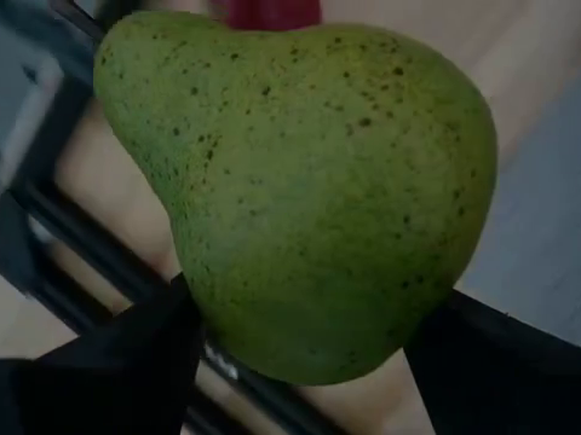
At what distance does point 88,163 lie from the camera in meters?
0.28

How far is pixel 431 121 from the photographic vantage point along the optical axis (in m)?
0.07

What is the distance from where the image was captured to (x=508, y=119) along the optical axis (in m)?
0.22

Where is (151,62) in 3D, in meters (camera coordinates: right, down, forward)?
(-0.035, -0.039, 0.097)

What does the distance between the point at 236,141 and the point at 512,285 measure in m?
0.22

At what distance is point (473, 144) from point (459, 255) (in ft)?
0.07

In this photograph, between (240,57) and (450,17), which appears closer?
(240,57)

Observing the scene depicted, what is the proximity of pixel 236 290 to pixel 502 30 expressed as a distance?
0.711 feet

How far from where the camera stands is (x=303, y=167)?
0.07 m

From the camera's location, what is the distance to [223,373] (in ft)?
0.91

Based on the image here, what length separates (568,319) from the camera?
23.5 centimetres

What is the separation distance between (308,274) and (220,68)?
0.05m

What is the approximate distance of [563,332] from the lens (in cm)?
23.7

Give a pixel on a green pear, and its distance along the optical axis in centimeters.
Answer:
[303,181], 6.8 centimeters

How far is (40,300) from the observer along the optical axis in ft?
0.94

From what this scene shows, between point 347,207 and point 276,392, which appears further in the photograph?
point 276,392

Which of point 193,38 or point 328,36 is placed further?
point 193,38

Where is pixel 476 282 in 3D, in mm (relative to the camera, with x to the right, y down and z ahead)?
(111, 39, 240)
